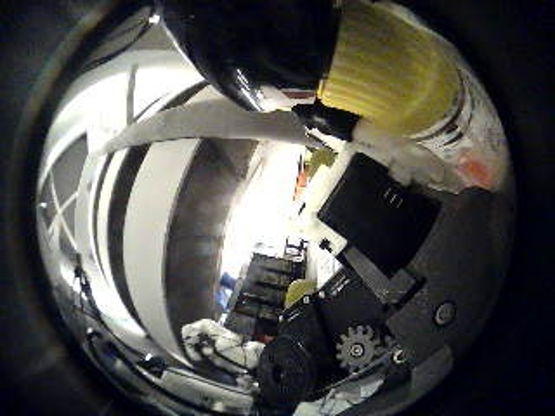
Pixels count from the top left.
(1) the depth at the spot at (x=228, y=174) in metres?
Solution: 2.61 metres.
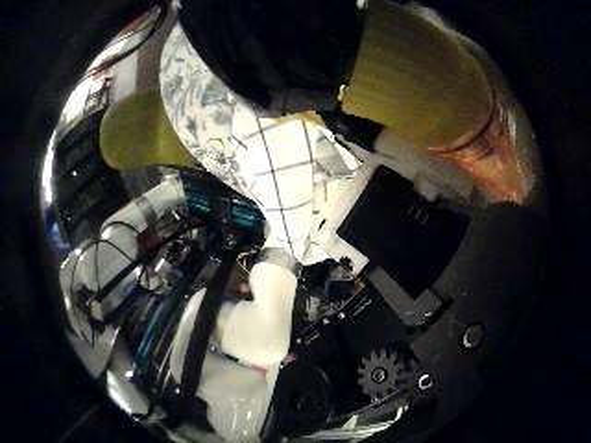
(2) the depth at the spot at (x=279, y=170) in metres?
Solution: 0.19 metres.
